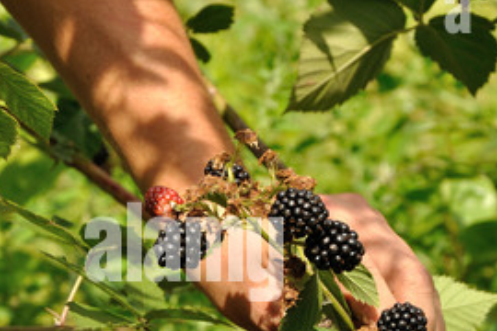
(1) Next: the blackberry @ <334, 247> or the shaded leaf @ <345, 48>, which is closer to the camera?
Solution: The blackberry.
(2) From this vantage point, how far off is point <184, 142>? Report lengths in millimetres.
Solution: Approx. 547 mm.
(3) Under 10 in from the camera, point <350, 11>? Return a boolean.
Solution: False
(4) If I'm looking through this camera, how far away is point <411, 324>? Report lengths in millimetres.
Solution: Approx. 463 mm.
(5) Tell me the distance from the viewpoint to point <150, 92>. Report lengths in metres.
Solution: Approx. 0.558 m.
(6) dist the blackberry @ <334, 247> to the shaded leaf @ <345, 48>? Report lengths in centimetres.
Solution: Approx. 20.5 cm.
